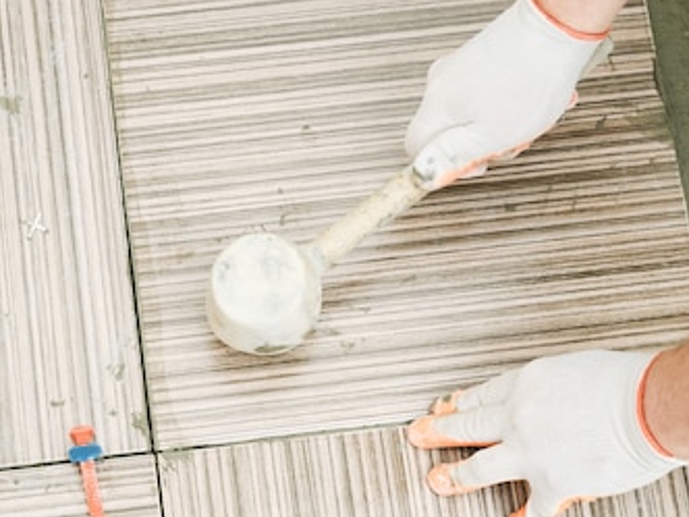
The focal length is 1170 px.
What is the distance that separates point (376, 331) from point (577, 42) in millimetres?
368

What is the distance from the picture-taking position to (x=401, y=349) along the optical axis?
1273 mm

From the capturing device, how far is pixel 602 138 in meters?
1.35

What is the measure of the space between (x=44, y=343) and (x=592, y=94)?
0.67 meters

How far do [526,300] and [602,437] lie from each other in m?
0.25

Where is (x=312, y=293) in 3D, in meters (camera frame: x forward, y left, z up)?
(1.16, 0.03, -0.03)

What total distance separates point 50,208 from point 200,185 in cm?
17

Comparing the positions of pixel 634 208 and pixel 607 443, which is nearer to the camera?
pixel 607 443

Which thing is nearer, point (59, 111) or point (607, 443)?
point (607, 443)

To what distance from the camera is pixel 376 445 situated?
1254 millimetres

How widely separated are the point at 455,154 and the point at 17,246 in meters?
0.48

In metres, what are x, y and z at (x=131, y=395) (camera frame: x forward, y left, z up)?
(1.24, 0.23, -0.15)

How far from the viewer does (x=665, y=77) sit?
1382mm

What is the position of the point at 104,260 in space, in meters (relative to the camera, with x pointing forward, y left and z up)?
(1.26, 0.26, 0.00)

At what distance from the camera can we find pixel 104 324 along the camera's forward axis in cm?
125

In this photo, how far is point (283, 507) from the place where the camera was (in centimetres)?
123

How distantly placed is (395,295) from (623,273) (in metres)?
0.26

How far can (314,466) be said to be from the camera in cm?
124

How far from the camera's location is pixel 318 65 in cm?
133

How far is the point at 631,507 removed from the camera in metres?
1.27
